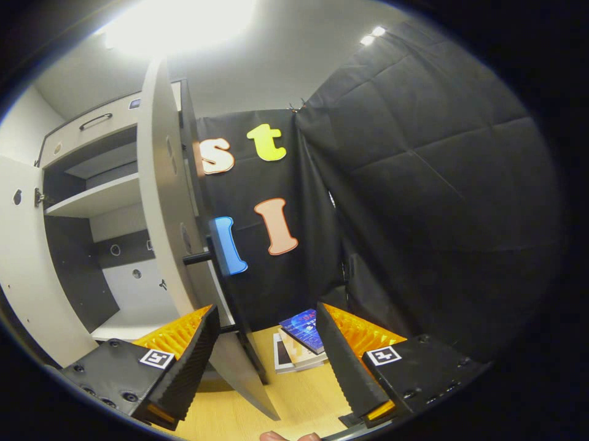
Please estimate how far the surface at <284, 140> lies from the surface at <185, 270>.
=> 112.4 cm
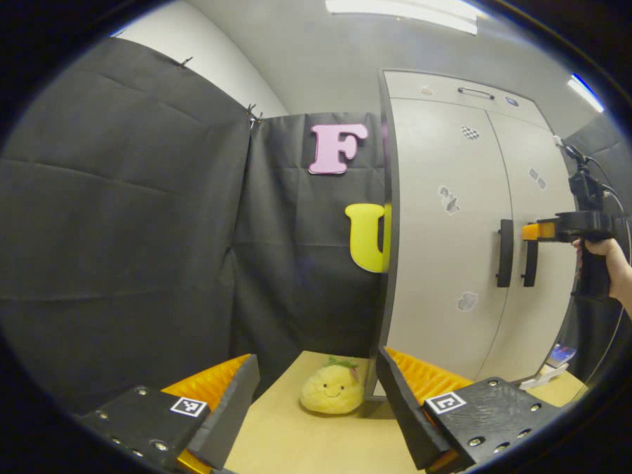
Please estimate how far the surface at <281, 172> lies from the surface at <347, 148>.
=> 36.6 cm
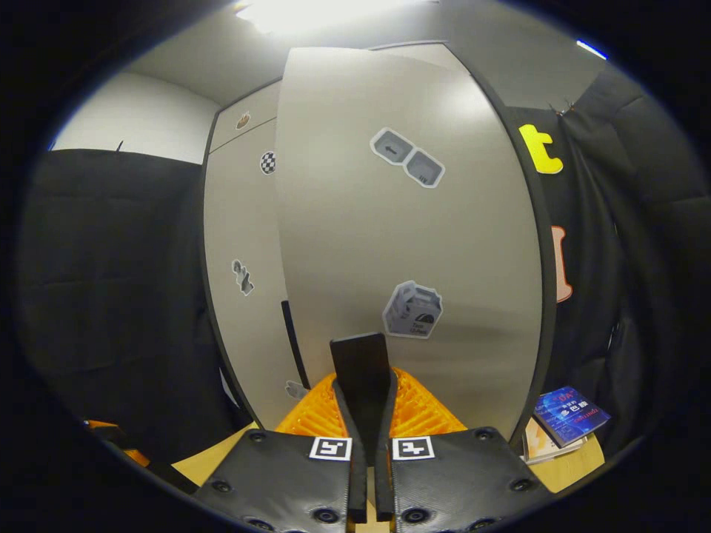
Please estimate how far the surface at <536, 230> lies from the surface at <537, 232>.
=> 0.2 cm
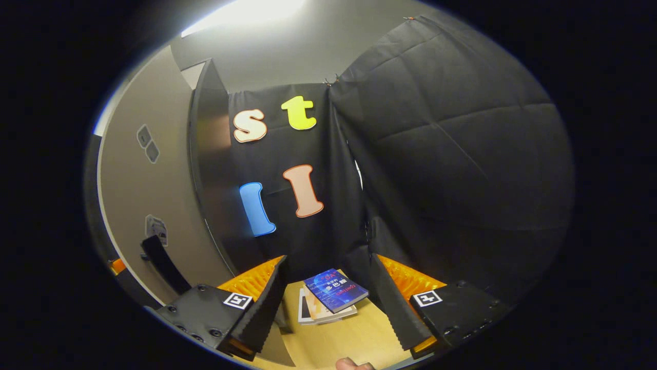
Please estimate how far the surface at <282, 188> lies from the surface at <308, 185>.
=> 14.5 cm
